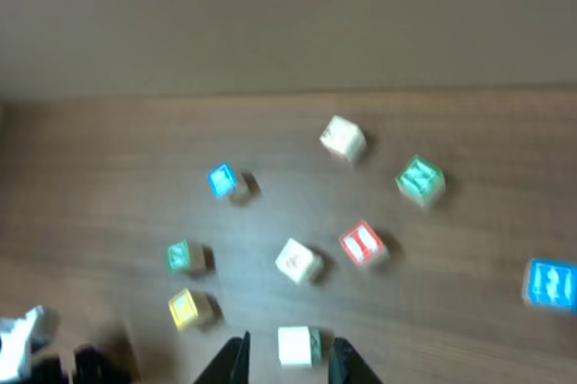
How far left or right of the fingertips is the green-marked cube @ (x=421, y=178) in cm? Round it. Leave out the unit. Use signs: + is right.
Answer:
12
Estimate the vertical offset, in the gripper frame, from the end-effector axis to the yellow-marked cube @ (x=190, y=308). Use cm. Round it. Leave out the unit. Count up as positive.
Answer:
-19
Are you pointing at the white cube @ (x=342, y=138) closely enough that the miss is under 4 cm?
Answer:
no
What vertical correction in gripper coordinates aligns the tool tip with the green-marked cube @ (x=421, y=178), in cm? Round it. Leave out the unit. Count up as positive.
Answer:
-4
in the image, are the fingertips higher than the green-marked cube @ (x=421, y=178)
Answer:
no
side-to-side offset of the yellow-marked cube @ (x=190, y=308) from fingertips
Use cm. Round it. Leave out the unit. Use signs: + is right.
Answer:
-11
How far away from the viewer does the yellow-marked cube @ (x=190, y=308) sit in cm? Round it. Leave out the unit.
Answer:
41
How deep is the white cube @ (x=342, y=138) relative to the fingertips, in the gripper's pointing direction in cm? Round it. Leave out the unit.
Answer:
32
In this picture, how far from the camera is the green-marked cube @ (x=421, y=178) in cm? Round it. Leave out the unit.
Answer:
35
